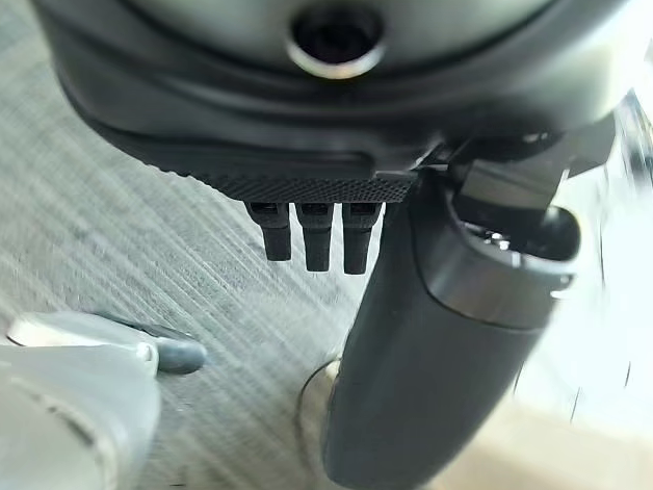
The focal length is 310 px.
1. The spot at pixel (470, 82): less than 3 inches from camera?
yes
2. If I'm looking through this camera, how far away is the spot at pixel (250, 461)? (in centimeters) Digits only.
55.6
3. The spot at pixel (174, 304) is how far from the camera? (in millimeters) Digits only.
553
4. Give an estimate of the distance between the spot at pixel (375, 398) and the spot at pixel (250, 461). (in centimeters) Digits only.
60.2
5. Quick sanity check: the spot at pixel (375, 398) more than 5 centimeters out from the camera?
yes
